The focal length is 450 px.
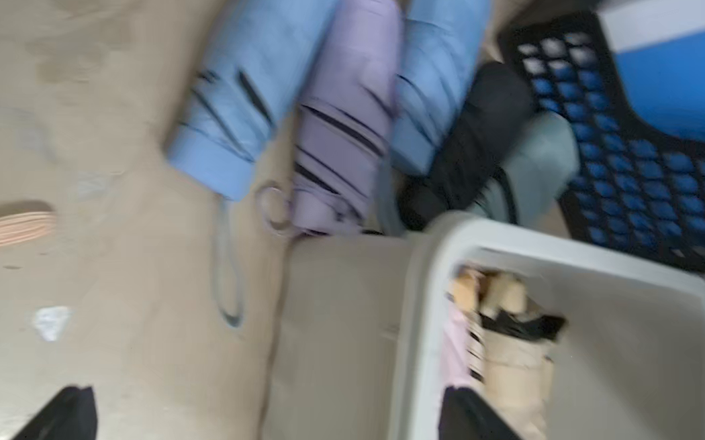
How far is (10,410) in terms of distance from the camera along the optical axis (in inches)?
8.46

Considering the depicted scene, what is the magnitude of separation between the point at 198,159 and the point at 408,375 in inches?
5.78

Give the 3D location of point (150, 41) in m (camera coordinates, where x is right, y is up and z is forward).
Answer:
(-0.121, 0.100, 0.242)

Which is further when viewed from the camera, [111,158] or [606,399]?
[606,399]

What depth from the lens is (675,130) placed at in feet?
1.446

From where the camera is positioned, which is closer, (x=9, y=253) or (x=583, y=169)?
(x=9, y=253)

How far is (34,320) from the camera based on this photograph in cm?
21.8

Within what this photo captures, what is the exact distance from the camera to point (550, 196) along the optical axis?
449 millimetres

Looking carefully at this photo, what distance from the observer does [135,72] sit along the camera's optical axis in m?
0.239

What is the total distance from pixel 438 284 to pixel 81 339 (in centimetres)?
18.9

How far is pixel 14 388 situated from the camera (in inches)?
8.48

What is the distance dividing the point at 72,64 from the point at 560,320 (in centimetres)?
41.2

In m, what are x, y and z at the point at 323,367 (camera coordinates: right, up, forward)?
(-0.019, -0.072, 0.256)

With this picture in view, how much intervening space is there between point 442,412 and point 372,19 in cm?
25.0

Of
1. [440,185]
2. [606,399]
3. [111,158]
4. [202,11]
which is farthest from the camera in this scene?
[606,399]

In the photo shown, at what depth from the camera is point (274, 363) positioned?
311 mm

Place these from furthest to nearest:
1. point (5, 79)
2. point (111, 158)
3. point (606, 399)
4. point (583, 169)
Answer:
point (583, 169)
point (606, 399)
point (111, 158)
point (5, 79)

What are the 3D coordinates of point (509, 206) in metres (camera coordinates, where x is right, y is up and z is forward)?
(0.127, 0.014, 0.411)

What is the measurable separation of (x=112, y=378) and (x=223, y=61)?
0.585ft

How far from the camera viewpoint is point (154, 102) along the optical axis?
0.811ft

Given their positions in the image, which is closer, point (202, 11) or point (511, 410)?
point (202, 11)

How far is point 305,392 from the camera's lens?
0.269 m

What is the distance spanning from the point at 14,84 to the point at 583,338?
44.1cm
